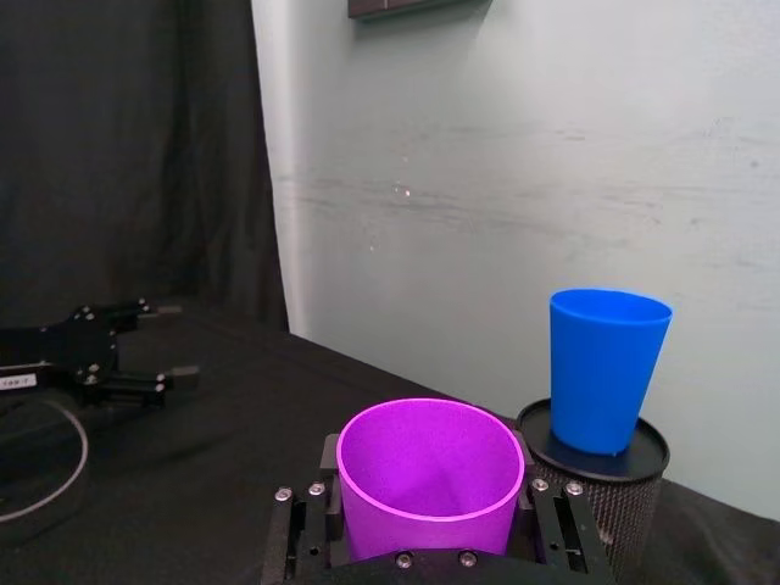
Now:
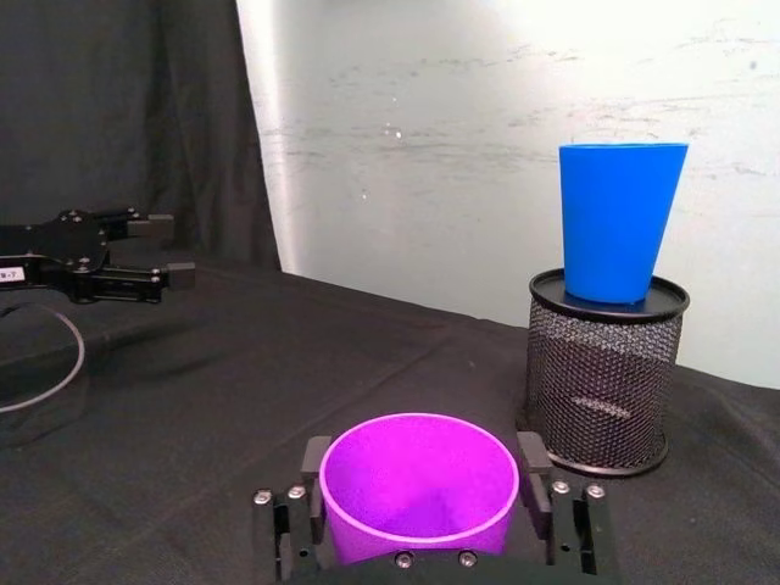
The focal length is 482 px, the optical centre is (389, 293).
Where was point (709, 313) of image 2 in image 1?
[707, 397]
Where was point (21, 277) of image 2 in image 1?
[33, 382]
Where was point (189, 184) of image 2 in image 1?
[202, 229]
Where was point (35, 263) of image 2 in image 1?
[47, 369]
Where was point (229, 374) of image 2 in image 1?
[227, 463]
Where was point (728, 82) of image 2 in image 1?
[729, 177]
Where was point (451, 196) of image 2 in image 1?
[457, 257]
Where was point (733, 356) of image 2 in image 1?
[729, 441]
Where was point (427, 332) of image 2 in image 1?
hidden
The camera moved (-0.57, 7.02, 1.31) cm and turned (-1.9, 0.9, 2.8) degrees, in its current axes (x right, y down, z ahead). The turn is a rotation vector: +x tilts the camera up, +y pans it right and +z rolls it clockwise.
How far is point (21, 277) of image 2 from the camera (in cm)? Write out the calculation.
Match in image 1: (33, 382)
Lens distortion: small
With the camera's turn undone = (33, 382) rotated by (1.9, -0.9, -2.8) degrees = (28, 384)
Shift in y = 384 - 277 = 107 px
Pixels from centre = 384 - 293 = 91 px
Depth = (focal length × move down - pixels from centre × move ahead) / shift = (482 × 7.02 - 91 × 1.31) / 107 = (3383.64 - 119.21) / 107 = 3264.43 / 107 = 30.5 cm
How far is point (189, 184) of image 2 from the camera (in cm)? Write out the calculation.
Match in image 1: (202, 229)
Lens distortion: small
With the camera's turn undone = (202, 229) rotated by (1.9, -0.9, -2.8) degrees = (189, 222)
Shift in y = 222 - 184 = 38 px
Pixels from centre = 222 - 293 = -71 px
Depth = (focal length × move down - pixels from centre × move ahead) / shift = (482 × 7.02 - (-71) × 1.31) / 38 = (3383.64 - (-93.01)) / 38 = 3476.65 / 38 = 91.5 cm
